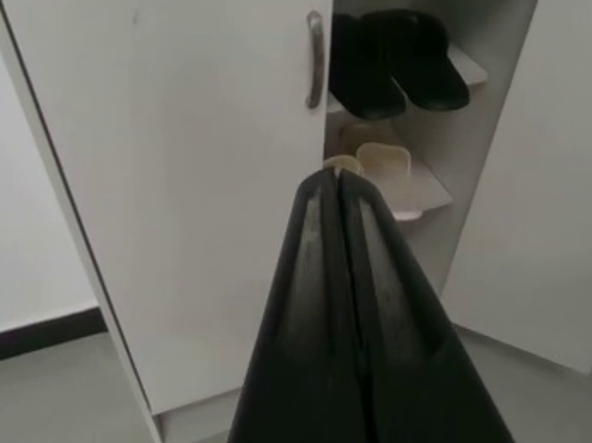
### camera to point (470, 16) distance pls
I need it in cm. Tell me briefly.
Point (470, 16) sits 71cm from the camera.

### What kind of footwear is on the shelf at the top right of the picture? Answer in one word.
Slippers

### In terms of depth, which comes first from the camera: the beige slippers near (388, 167) or point (560, 0)? Use a full sentence.
Looking at the beige slippers near (388, 167) and point (560, 0), the camera sits closer to point (560, 0).

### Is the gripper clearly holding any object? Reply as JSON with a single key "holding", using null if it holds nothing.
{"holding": null}

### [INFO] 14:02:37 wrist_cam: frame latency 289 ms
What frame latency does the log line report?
The log line reports a frame latency of 289 ms.

### Could you work out the distance between point (292, 12) and the beige slippers near (388, 167)? I need it in cm. Use a full sentence.
The actual distance between point (292, 12) and the beige slippers near (388, 167) is close to 45cm.

### Give the depth of point (292, 12) relative to the camera. I need it in cm. Tell me briefly.
From the lens, point (292, 12) is about 46cm away.

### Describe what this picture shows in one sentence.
A black two-fingered gripper points towards a pale cabinet with one door open, showing dark and beige slippers on its shelves.

